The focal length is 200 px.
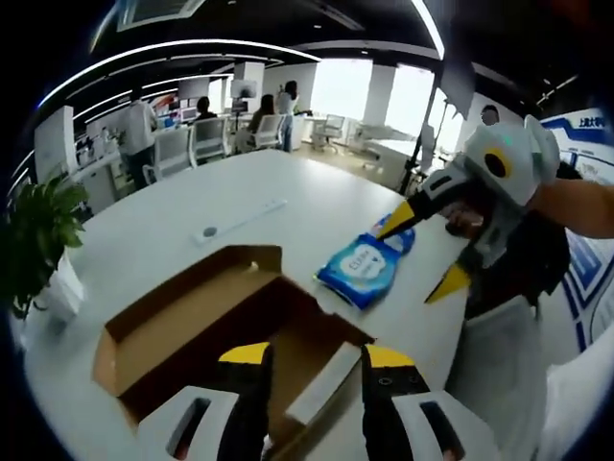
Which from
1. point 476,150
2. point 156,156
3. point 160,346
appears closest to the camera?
point 476,150

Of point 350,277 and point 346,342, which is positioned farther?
point 350,277

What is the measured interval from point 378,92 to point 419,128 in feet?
4.05

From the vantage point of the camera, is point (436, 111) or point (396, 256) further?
point (436, 111)

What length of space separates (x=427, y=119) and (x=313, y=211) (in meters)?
0.80

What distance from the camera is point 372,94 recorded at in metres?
3.43

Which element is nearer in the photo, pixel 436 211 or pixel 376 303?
pixel 436 211

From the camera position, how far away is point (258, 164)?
2.856 feet

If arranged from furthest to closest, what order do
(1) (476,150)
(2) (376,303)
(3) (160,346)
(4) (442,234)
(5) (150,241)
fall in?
1. (4) (442,234)
2. (5) (150,241)
3. (2) (376,303)
4. (3) (160,346)
5. (1) (476,150)

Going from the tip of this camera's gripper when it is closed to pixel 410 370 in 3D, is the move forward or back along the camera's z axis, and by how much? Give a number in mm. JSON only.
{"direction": "back", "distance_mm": 51}

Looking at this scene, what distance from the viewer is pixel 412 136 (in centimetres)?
348.0

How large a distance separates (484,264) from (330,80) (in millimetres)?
5516

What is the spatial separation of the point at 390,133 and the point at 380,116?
0.49 meters

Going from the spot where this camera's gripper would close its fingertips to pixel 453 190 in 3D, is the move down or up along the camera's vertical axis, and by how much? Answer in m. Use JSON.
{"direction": "up", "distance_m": 0.112}

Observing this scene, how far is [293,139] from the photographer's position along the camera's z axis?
3.58m

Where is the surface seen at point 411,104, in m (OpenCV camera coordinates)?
(2.008, -3.173, 3.146)

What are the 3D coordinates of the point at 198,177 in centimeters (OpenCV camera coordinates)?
(-51.9, -32.7, 73.0)

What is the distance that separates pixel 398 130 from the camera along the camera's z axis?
141.63 inches

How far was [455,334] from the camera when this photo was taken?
31.9cm

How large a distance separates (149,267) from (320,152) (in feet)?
14.21

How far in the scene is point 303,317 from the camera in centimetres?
29.1

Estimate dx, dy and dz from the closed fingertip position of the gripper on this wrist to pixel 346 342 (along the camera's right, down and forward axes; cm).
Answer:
(4.0, 6.3, 11.3)

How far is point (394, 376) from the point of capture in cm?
7.1

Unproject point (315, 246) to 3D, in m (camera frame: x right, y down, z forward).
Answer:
(-0.005, -0.014, 0.470)

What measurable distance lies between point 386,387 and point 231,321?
0.21m

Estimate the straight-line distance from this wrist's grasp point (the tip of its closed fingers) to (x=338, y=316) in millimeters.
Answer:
120

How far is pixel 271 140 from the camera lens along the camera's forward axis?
270.8 centimetres
